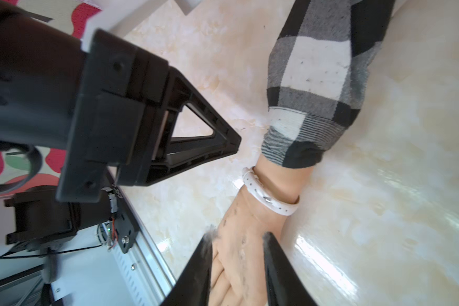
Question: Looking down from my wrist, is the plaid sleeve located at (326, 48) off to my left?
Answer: no

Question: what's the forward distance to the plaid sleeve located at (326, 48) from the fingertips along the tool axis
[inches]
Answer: 2.8 in

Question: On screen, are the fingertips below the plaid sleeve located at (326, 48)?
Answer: yes

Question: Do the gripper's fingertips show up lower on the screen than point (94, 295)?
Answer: no

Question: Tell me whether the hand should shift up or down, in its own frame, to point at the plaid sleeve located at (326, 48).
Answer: up

